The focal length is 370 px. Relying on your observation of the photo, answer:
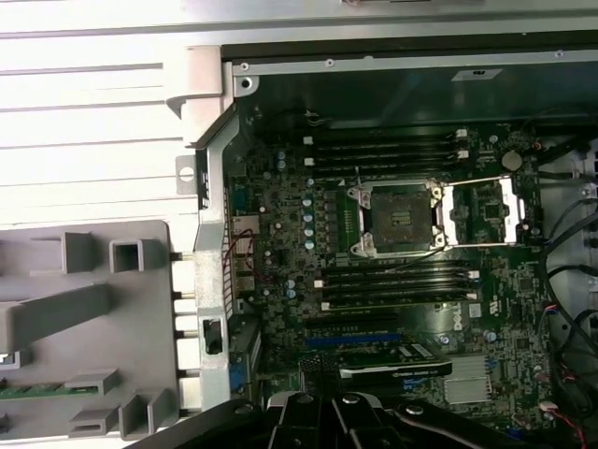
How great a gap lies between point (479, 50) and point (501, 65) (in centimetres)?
1.6

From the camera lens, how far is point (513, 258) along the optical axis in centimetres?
36.6

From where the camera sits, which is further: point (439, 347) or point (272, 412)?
point (439, 347)

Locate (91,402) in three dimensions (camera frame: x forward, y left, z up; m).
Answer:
(0.366, 0.206, -0.174)

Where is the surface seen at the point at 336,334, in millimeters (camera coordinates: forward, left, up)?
(358, -38, -102)

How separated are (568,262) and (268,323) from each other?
0.314 m

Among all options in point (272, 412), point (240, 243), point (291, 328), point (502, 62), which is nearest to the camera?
point (272, 412)

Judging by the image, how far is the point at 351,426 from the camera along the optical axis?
9.6 centimetres

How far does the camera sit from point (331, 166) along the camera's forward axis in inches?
14.26

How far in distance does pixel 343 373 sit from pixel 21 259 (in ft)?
1.097

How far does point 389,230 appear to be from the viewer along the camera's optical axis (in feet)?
1.187

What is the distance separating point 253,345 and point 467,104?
10.57 inches

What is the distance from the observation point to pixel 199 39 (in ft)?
1.269

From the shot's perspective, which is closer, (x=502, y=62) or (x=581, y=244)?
(x=502, y=62)

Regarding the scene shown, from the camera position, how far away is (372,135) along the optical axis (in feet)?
1.199

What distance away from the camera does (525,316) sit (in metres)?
0.364

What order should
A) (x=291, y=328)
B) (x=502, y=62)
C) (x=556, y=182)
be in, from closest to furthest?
(x=502, y=62), (x=291, y=328), (x=556, y=182)

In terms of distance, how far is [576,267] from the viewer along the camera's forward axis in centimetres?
37.7

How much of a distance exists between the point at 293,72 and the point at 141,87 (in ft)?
0.783

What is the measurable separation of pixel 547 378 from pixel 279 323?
0.270 m

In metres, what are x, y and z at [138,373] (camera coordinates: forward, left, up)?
(0.369, 0.159, -0.146)

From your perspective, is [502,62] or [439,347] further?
[439,347]

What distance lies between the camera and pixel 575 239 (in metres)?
0.381
